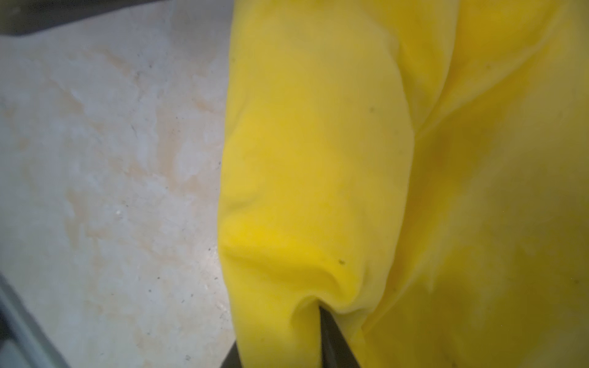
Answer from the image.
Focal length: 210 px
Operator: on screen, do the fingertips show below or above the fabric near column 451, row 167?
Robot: Below
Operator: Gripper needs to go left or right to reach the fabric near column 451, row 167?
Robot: Right
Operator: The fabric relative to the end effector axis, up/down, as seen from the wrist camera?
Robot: Up: 49 mm
